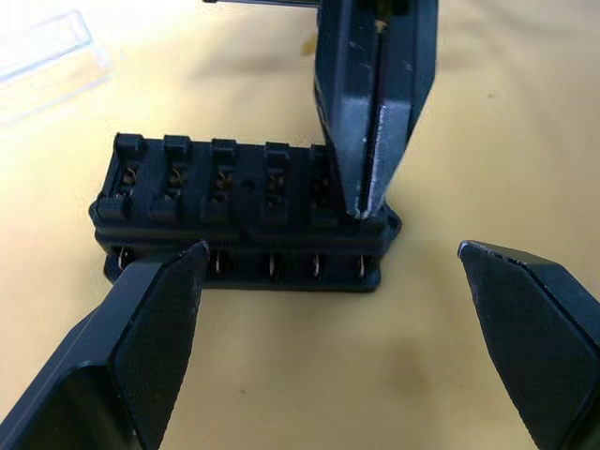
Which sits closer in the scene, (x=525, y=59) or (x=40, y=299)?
(x=40, y=299)

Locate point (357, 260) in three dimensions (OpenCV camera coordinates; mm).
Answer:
(18, 12, 122)

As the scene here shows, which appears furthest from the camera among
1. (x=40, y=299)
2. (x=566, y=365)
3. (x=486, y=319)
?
(x=40, y=299)

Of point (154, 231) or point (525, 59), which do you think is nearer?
point (154, 231)

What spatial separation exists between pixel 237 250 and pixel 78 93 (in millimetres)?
132

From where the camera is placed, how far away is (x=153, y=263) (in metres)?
0.074

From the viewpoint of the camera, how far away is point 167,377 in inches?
2.84

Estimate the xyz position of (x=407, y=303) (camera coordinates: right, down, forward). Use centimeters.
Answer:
(3.5, 2.6, 12.2)

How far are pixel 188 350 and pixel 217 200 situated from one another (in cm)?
4.8

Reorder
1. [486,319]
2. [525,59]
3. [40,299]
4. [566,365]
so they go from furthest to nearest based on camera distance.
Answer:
[525,59] > [40,299] > [486,319] > [566,365]

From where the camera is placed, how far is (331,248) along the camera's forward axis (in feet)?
0.375

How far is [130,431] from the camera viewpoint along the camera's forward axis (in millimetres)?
60

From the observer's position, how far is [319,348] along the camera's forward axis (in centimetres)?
11.7

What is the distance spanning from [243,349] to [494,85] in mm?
163

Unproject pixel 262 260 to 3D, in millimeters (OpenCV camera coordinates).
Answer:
(-13, 12, 124)

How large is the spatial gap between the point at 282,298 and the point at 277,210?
0.034m

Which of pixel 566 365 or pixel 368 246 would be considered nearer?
pixel 566 365

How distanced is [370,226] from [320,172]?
2.5 cm

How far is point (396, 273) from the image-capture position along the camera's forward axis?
5.05 inches

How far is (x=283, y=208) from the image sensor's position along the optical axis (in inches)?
4.40

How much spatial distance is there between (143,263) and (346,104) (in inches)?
2.33

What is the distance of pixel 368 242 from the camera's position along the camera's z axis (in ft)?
0.364

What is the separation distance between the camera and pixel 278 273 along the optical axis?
0.122 metres
